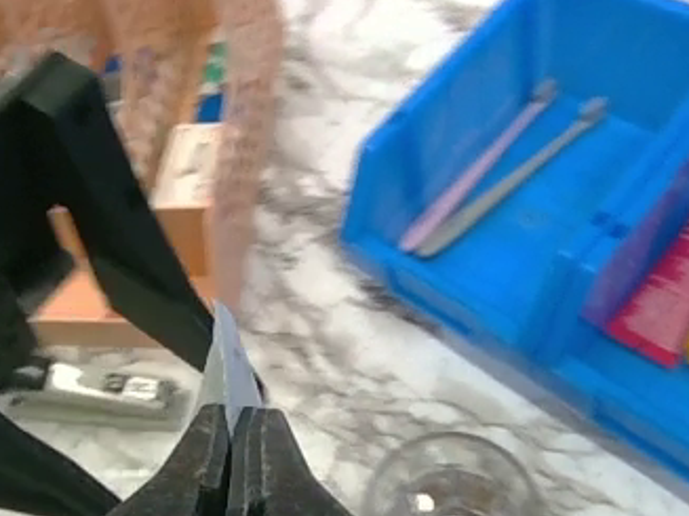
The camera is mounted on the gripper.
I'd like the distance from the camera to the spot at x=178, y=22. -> approximately 0.727 meters
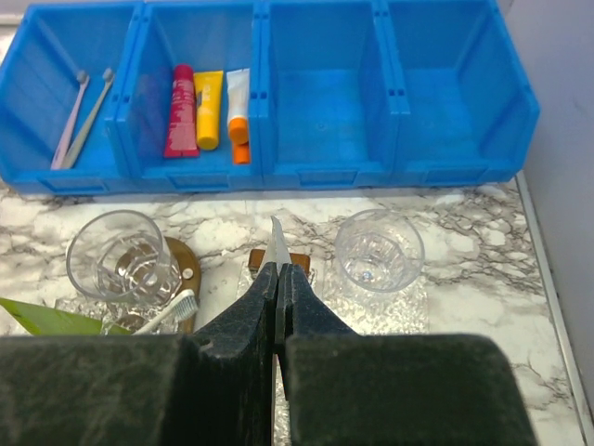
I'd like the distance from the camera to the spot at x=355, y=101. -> approximately 0.535 meters
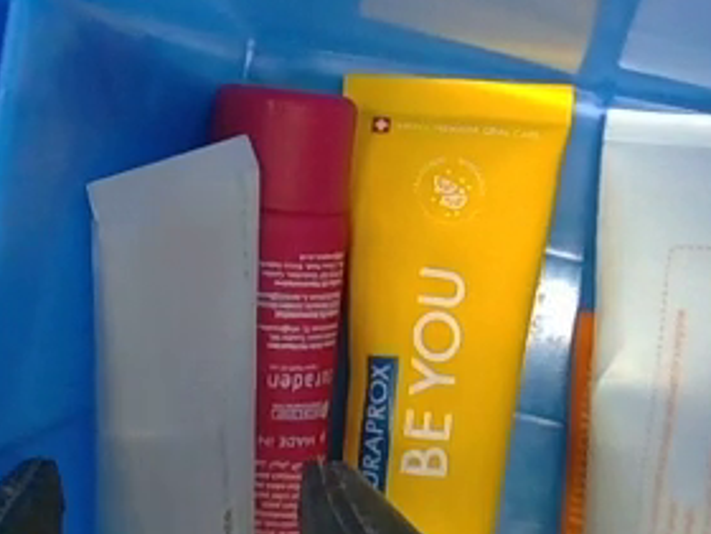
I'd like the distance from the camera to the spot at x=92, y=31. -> approximately 0.131 meters
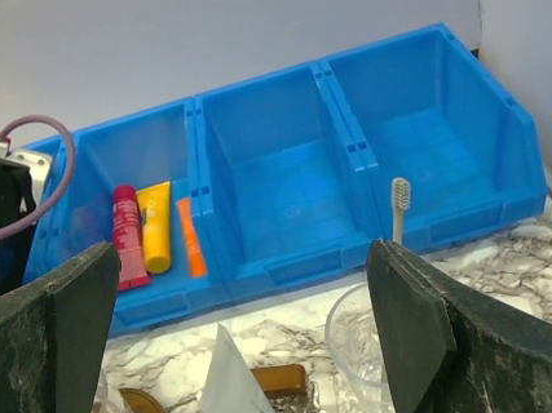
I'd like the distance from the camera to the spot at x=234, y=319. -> approximately 0.504 meters
